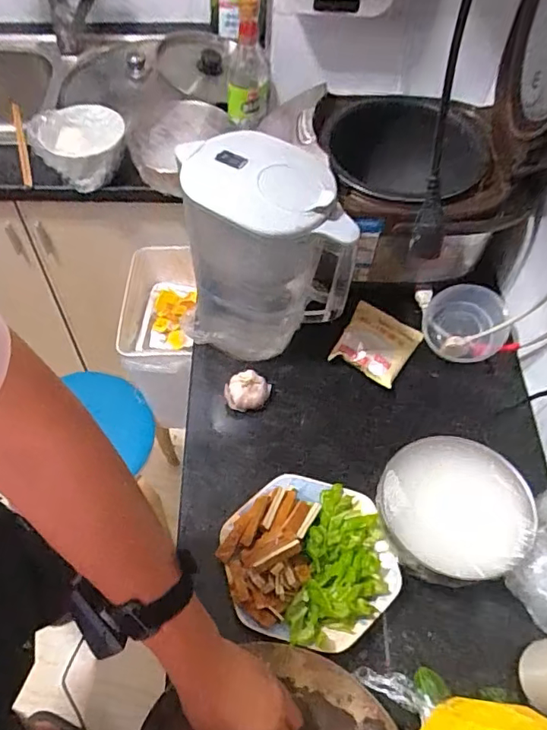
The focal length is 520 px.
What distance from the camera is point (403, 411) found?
748 millimetres

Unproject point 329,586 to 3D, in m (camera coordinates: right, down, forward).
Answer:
(0.059, 0.253, 0.551)

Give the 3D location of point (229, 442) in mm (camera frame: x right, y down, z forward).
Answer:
(-68, 119, 723)

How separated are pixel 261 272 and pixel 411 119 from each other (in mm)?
414

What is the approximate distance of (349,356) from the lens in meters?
0.784

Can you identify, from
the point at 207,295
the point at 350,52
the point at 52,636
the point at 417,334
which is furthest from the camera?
the point at 52,636

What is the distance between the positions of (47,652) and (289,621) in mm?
932

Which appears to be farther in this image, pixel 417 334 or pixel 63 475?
pixel 417 334

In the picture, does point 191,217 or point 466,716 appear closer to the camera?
point 466,716

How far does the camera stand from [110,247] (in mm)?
1148

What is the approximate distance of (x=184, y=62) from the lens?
112.4 centimetres

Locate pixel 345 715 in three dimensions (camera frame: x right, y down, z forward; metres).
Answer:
(0.072, 0.362, 0.483)

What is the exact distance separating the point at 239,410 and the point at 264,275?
0.197 m

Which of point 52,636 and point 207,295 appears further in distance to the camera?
point 52,636

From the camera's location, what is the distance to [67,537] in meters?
0.356

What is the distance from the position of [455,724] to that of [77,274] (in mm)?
1133

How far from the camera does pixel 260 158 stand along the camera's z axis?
62.9 cm

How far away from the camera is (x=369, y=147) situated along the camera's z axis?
0.902 meters

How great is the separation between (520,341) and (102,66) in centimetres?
100.5

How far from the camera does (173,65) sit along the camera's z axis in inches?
44.32

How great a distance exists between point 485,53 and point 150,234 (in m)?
0.724

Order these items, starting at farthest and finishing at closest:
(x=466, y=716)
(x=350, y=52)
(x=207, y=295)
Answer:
(x=350, y=52), (x=207, y=295), (x=466, y=716)

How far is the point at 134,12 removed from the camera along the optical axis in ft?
4.138
